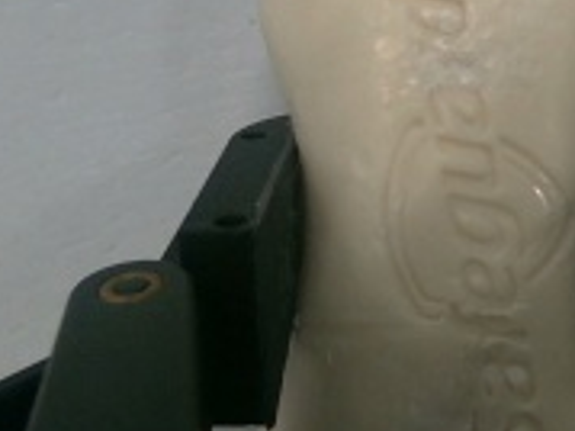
soap bar position in the image = (451, 204)
camera range gap pixel (62, 146) over the can at (197, 63) = can't see any can
pixel (425, 294) depth estimate = 7.4 cm
pixel (557, 300) / pixel (358, 403) distance = 2.5 cm
